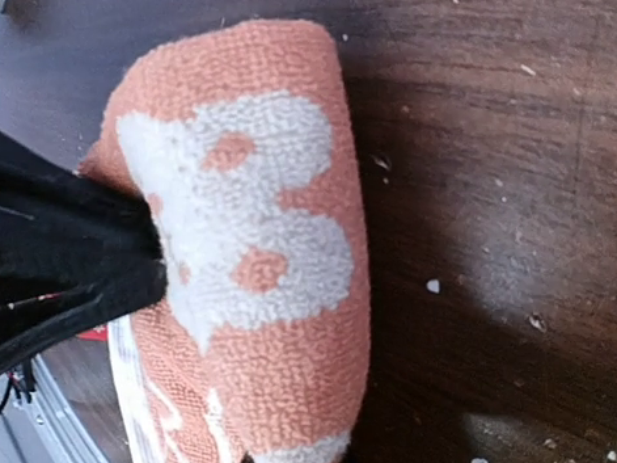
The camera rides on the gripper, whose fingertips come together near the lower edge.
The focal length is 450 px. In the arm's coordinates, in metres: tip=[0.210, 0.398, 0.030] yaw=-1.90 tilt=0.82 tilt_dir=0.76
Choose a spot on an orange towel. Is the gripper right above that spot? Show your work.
Orange towel: at (227, 123)
Going straight down, the gripper lands at: (345, 423)
Error right in the image: about 0.002 m
Error up in the image: about 0.071 m
Image right, in the arm's axes = (cos(yaw), sin(yaw)) = (cos(-1.90), sin(-1.90)) = (-0.323, -0.946)
Image up, in the arm's axes = (-sin(yaw), cos(yaw)) = (0.946, -0.323)
Move = error right * image right + error up * image up = 0.002 * (-0.323, -0.946) + 0.071 * (0.946, -0.323) = (0.067, -0.025) m
Goal = tip + move = (0.210, 0.398) + (0.067, -0.025) = (0.277, 0.373) m
Distance to move = sqrt(0.067^2 + (-0.025)^2) = 0.072 m
Lined up (within 0.02 m)? 0.072 >= 0.02, so no
